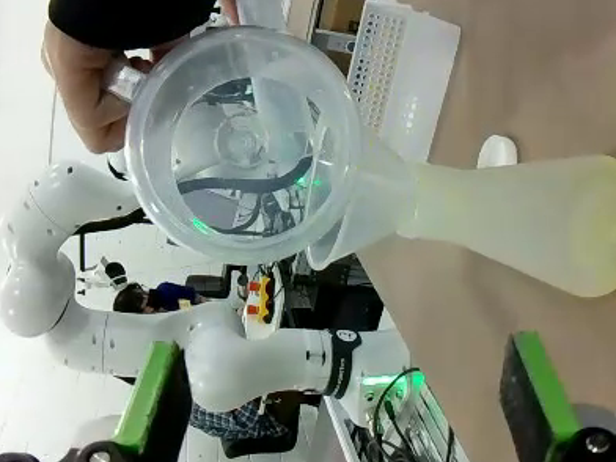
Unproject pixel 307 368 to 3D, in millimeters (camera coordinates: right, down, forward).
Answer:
(-2, 236, 956)

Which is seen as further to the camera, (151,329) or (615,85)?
(151,329)

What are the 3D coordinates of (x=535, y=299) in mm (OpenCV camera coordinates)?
(195, 61, 462)

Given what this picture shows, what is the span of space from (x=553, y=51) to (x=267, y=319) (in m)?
1.817

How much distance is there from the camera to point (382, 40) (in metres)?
0.812

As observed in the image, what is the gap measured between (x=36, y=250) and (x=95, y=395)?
9.343 feet

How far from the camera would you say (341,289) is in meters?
2.603

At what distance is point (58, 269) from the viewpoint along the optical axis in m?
0.845

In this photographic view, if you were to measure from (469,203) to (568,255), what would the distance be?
8.0cm

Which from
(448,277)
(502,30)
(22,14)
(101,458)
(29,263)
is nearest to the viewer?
(101,458)

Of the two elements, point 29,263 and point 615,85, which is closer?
point 615,85

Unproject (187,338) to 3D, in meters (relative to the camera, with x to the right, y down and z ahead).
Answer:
(-0.204, 0.183, 0.938)

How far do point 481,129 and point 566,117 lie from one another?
14.8 cm

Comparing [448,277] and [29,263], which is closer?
[448,277]

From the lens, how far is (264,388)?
940mm

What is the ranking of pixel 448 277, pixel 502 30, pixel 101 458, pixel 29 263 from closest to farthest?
pixel 101 458, pixel 502 30, pixel 448 277, pixel 29 263

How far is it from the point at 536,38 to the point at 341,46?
144.0 cm

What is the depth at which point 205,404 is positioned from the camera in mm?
887

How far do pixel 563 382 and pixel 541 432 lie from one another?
0.351 meters

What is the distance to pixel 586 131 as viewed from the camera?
1.362 feet

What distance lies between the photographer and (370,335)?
0.999 meters

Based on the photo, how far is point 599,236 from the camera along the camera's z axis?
0.332m

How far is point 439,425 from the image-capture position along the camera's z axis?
34.32 inches
